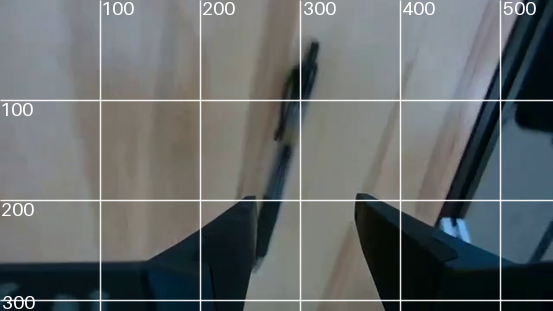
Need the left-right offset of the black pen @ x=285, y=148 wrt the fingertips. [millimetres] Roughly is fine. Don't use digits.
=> left: seven millimetres
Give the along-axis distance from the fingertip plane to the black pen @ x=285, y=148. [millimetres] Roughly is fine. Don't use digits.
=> fifty-nine millimetres
